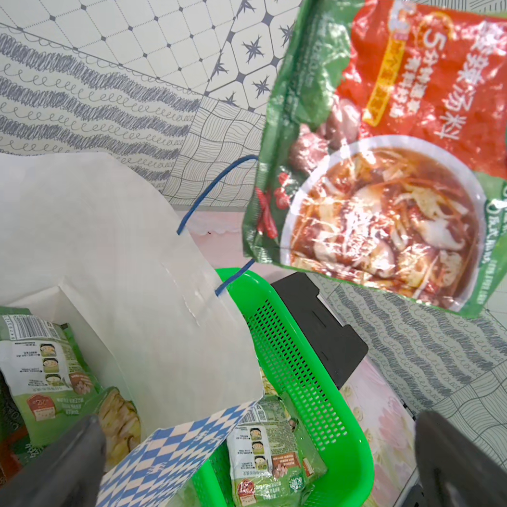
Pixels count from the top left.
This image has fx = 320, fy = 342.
The side offset from the fingertips to the bag @ <408, 91> works out to 64 mm right.
Along the gripper's pointing direction, the bag @ <408, 91> lies ahead of the fingertips by 89 mm.
